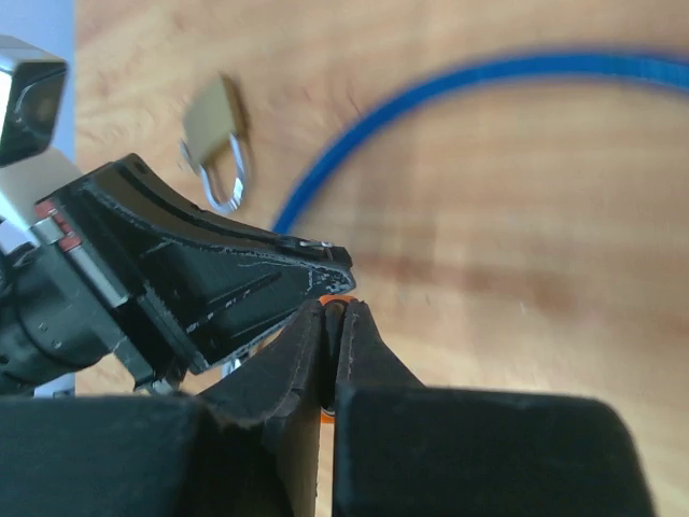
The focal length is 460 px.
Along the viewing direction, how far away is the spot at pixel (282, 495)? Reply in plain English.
The camera is 6.4 cm from the spot at pixel (282, 495).
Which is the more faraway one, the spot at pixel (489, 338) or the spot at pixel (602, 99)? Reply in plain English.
The spot at pixel (489, 338) is deeper.
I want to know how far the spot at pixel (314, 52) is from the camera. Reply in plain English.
I'd say 30.1 cm.
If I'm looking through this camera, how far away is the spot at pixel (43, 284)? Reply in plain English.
Somewhere near 20.0 cm.
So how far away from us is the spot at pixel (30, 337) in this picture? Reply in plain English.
It's roughly 20.1 cm from the lens.
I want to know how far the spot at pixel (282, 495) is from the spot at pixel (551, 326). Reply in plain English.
Estimated: 17.2 cm.
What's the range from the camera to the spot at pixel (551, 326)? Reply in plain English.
The depth is 20.4 cm.
